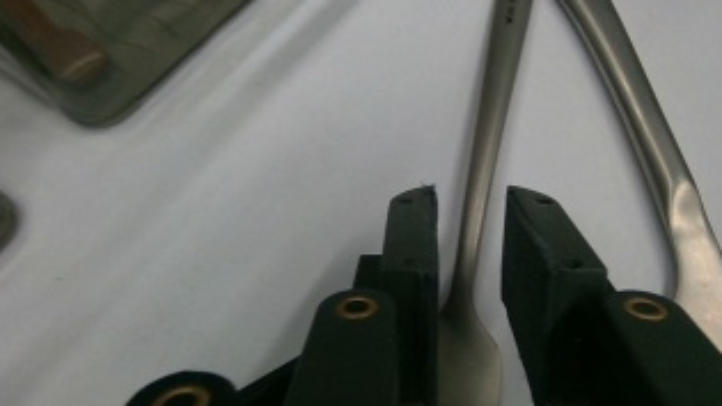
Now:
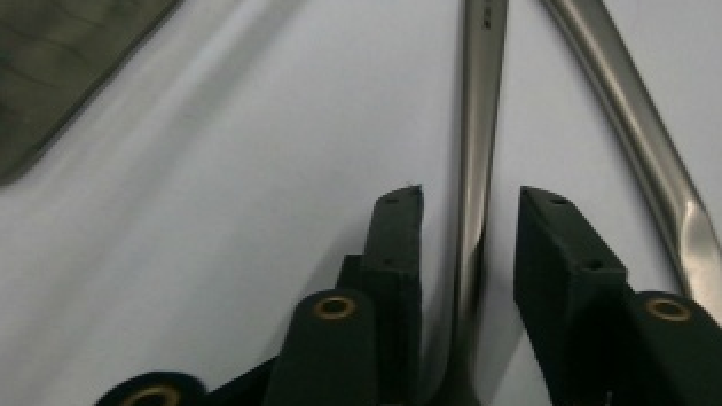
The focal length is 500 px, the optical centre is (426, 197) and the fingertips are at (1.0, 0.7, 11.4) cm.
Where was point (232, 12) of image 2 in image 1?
[299, 5]
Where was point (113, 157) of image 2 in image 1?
[195, 111]
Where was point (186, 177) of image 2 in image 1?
[253, 131]
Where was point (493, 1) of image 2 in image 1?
[517, 2]
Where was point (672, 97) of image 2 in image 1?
[675, 96]
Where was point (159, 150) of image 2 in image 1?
[232, 108]
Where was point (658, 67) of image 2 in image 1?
[665, 71]
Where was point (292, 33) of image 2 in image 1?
[348, 24]
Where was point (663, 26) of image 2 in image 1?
[671, 36]
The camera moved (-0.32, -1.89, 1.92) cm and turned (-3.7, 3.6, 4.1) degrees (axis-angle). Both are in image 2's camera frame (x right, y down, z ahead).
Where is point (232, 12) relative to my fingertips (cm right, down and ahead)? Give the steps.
Same point in image 1: (299, 5)
Lens distortion: small
Corrected for the turn = (299, 5) rotated by (3.7, -3.6, -4.1) degrees = (246, -26)
Shift in y = -26 − 12 = -38 px
Pixels from centre = -26 − 197 = -223 px
Depth = (focal length × move down − pixels from centre × move ahead) ÷ shift = (500 × (-1.89) − (-223) × 1.92) ÷ (-38) = (-945 − (-428.16)) ÷ (-38) = -516.84 ÷ (-38) = 13.6 cm
Right of the camera = (x − centre x) × depth ÷ focal length = (232 − 426) × 13.6 ÷ 500 = -5.3 cm
Down from the camera = (y − centre y) × depth ÷ focal length = (12 − 197) × 13.6 ÷ 500 = -5.0 cm
From the fingertips = (right, down, depth) − fingertips = (-5.3, -5.0, 13.6) − (1.0, 0.7, 11.4) = (-6.3, -5.7, 2.2) cm
If I closed now, would that point be between the fingertips? no
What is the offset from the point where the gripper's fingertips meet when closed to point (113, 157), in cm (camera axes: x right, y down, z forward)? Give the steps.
Same point in image 1: (195, 111)
Lens distortion: small
Corrected for the turn = (195, 111) rotated by (3.7, -3.6, -4.1) degrees = (145, 93)
Shift in y = 93 − 157 = -64 px
Pixels from centre = 93 − 197 = -104 px
Depth = (focal length × move down − pixels from centre × move ahead) ÷ shift = (500 × (-1.89) − (-104) × 1.92) ÷ (-64) = (-945 − (-199.68)) ÷ (-64) = -745.32 ÷ (-64) = 11.6 cm
Right of the camera = (x − centre x) × depth ÷ focal length = (113 − 426) × 11.6 ÷ 500 = -7.3 cm
Down from the camera = (y − centre y) × depth ÷ focal length = (157 − 197) × 11.6 ÷ 500 = -0.9 cm
From the fingertips = (right, down, depth) − fingertips = (-7.3, -0.9, 11.6) − (1.0, 0.7, 11.4) = (-8.3, -1.6, 0.2) cm
If I closed now, would that point be between the fingertips? no
